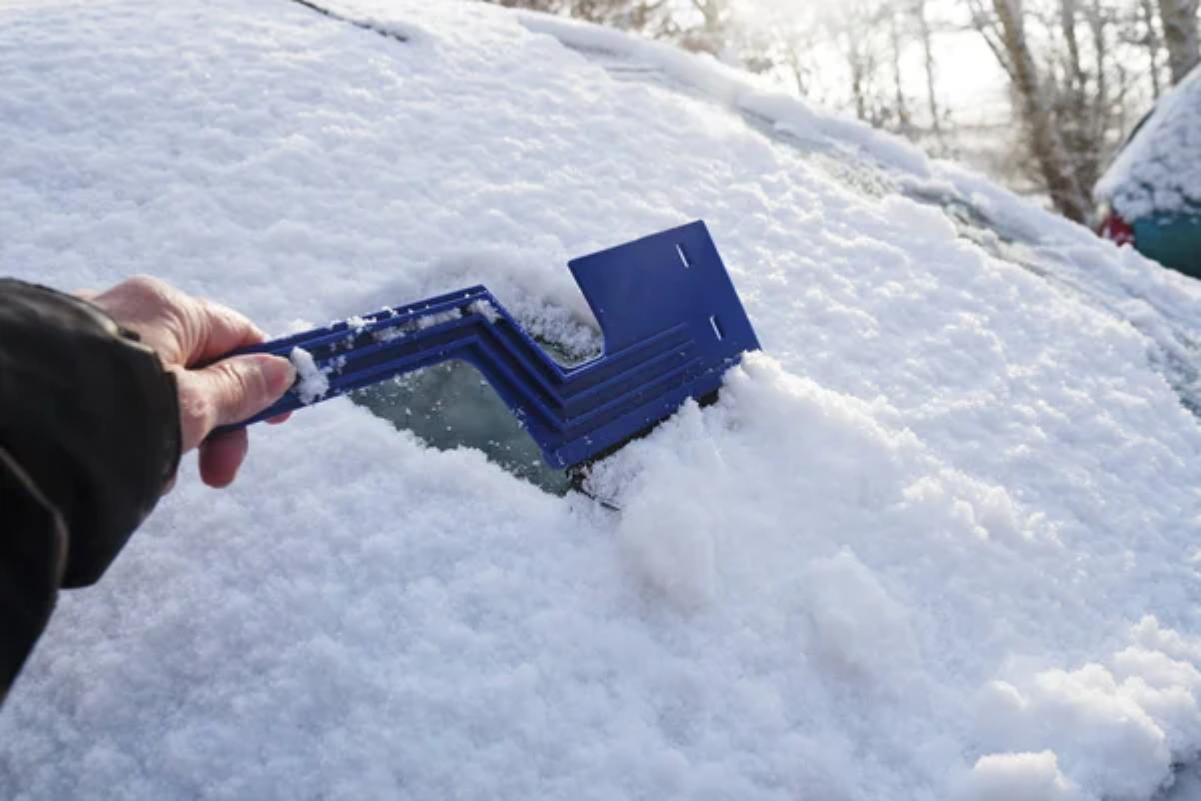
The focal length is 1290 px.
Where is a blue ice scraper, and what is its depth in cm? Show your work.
Pixel: (551, 399)
Edges: (243, 351), (751, 327)
Size in pixels = √((751 - 243)² + (351 - 327)²) = 509 px
Real size ≈ 23.0 cm
Depth = focal length × real size / size in pixels = 1290 × 23.0 / 509 = 58.3 cm
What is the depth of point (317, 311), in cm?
59.7
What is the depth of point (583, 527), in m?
0.535
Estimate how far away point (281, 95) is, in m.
0.747
